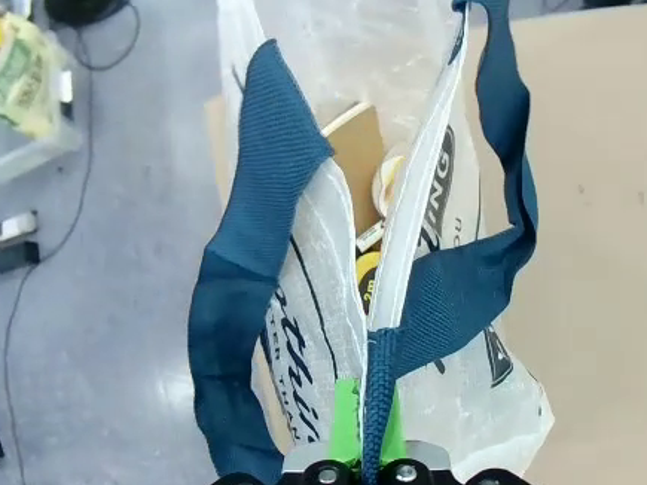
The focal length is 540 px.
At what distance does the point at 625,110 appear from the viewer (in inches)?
17.32

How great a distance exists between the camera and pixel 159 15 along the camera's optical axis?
5.047ft

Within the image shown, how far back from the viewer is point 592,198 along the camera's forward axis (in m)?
0.439

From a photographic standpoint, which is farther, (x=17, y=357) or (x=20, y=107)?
(x=17, y=357)

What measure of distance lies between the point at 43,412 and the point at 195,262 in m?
0.722

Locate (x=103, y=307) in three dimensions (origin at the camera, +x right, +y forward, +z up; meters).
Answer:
(-0.647, 1.483, -0.178)

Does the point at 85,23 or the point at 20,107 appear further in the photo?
the point at 85,23

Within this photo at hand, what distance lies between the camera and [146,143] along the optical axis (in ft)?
4.926

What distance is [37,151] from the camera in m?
1.469

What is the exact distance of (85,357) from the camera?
1.479m

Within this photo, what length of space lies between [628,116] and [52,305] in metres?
1.586

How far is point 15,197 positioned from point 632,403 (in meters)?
1.771

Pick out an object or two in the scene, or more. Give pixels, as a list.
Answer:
- bag [330, 12]

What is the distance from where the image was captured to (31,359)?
1.518 metres

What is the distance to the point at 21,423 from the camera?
1.506 m

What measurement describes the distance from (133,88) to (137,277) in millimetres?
567

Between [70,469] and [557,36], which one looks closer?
[557,36]

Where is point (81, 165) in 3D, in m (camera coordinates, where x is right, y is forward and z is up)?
(-0.748, 1.541, 0.244)
